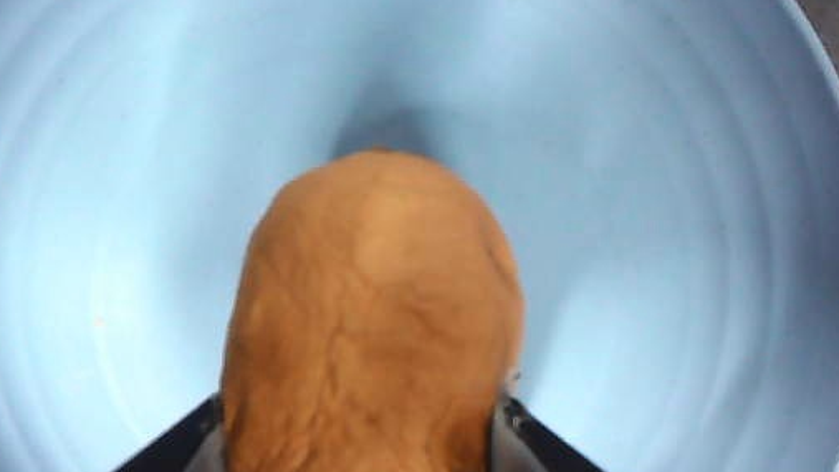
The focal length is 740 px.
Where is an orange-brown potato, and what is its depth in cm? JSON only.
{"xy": [376, 327], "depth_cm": 11.1}
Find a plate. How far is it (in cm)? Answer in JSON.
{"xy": [131, 53], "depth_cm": 14.5}
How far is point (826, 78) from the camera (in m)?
0.134
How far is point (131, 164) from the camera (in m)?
0.153
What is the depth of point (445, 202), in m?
0.118
